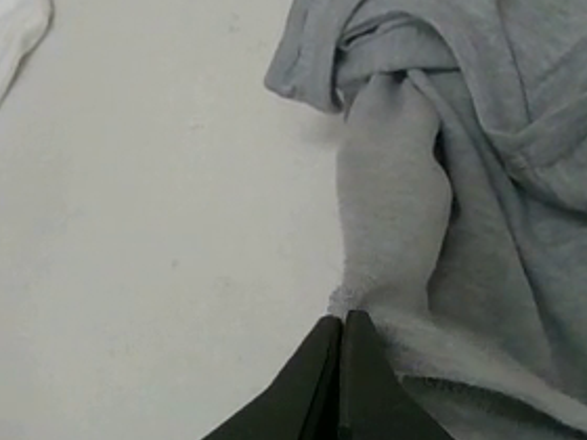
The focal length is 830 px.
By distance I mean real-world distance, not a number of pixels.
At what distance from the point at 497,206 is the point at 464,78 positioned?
5.8 centimetres

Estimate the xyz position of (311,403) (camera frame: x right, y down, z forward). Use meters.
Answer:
(0.002, 0.023, 0.102)

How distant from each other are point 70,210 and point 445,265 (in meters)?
0.379

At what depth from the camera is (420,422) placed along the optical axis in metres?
0.094

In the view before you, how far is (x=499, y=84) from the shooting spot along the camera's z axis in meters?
0.321

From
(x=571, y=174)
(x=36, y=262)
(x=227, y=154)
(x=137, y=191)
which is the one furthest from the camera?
(x=36, y=262)

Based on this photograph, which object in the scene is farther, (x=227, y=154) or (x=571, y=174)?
(x=227, y=154)

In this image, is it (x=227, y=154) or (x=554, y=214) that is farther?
(x=227, y=154)

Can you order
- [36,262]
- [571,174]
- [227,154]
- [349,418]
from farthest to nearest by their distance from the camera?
[36,262] → [227,154] → [571,174] → [349,418]

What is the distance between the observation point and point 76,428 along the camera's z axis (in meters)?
0.546

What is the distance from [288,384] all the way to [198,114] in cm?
43.2

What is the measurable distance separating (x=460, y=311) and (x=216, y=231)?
8.38 inches

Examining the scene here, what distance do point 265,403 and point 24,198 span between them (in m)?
0.614

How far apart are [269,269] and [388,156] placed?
14.9 centimetres

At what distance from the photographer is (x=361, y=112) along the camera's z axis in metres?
0.347

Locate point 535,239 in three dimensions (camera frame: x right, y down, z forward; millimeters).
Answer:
(93, 8, 310)

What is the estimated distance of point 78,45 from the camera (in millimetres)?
674

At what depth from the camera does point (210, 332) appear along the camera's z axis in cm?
47.1

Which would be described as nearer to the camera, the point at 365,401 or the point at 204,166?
the point at 365,401

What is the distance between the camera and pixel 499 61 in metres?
0.326

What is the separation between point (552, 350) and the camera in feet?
0.967

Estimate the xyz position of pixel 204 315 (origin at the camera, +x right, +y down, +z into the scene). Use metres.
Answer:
(-0.050, 0.054, 0.477)

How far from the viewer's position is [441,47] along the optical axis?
34.0 centimetres
